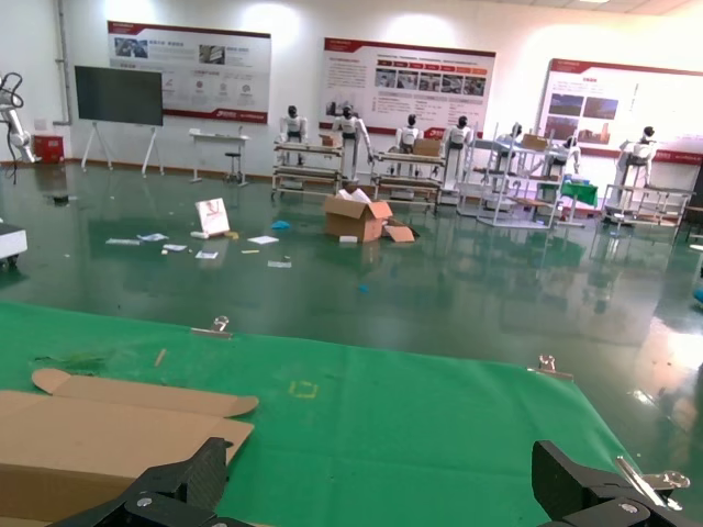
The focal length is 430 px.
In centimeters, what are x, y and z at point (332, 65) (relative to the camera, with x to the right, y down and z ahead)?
(-34.6, -322.4, 686.9)

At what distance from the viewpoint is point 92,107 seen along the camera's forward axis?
679.2cm

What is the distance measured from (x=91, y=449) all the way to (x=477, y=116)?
744.0 centimetres

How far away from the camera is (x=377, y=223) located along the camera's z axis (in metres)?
4.494

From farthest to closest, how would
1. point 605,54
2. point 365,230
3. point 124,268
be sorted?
1. point 605,54
2. point 365,230
3. point 124,268

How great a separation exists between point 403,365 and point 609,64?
7.639 m

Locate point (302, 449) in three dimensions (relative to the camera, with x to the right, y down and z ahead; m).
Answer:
(-0.061, 0.218, 0.509)

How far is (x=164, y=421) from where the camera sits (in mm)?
514

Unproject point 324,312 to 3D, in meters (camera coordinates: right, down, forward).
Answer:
(-0.188, 0.297, 2.779)

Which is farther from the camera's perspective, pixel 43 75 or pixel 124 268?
pixel 43 75

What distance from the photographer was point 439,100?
6.964m

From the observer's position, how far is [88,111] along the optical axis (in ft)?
22.352

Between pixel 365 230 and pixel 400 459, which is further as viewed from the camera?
pixel 365 230

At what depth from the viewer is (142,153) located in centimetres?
722.3

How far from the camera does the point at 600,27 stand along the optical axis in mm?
6398

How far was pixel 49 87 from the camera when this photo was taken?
6.748 metres

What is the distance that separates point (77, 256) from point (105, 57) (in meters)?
5.217

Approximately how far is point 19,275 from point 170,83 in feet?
17.090

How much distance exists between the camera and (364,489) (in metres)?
0.461

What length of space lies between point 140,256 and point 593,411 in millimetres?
3407

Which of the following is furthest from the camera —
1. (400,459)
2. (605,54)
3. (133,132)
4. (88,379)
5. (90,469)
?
(133,132)

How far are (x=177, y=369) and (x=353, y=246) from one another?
3715 mm

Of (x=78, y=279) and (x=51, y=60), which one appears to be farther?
(x=51, y=60)
